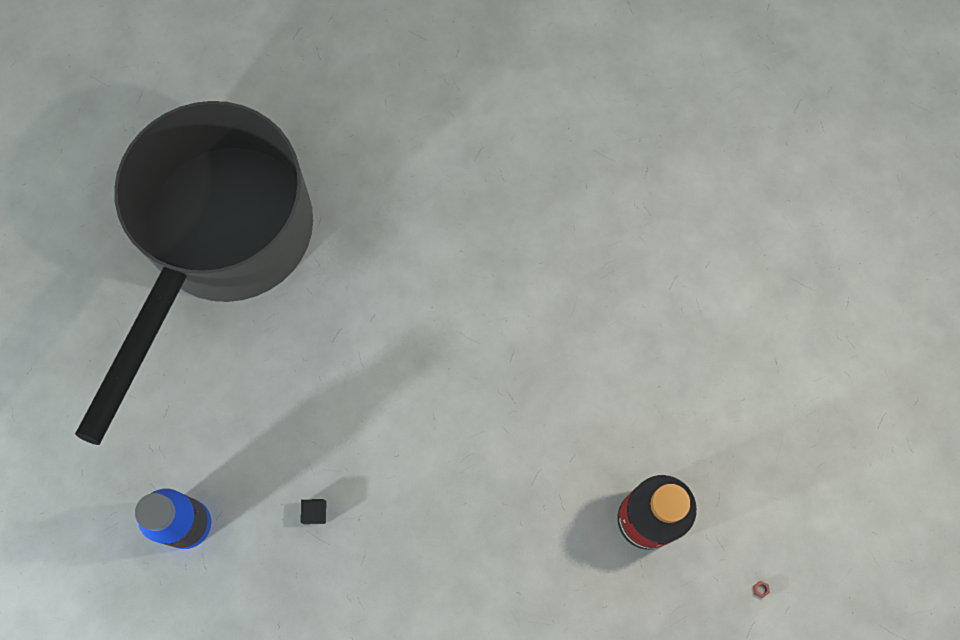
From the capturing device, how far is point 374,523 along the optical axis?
1012 millimetres

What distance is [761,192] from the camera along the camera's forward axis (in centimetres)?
110.2

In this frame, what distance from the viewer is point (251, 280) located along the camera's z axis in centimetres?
102.7

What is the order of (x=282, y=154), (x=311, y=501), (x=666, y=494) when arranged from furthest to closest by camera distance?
(x=282, y=154), (x=311, y=501), (x=666, y=494)

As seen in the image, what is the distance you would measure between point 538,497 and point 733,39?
1.710 ft

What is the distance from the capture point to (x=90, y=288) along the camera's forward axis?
107.4cm

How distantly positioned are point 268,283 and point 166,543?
0.26 m

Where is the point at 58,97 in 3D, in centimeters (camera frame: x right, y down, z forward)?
(-43.4, -22.9, 113.1)

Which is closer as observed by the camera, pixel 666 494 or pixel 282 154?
pixel 666 494

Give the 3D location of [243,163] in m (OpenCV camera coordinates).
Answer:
(-0.238, -0.158, 1.106)

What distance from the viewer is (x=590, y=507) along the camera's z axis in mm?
1016

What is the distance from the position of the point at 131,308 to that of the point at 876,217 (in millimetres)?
740

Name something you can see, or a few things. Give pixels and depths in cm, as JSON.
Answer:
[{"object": "pot", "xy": [203, 218], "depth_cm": 109.0}]

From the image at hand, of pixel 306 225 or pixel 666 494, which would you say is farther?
pixel 306 225

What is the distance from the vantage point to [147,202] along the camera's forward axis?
107.9 centimetres

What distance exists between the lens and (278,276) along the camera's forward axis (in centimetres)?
105.8

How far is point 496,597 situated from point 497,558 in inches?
1.36

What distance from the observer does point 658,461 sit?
3.371ft
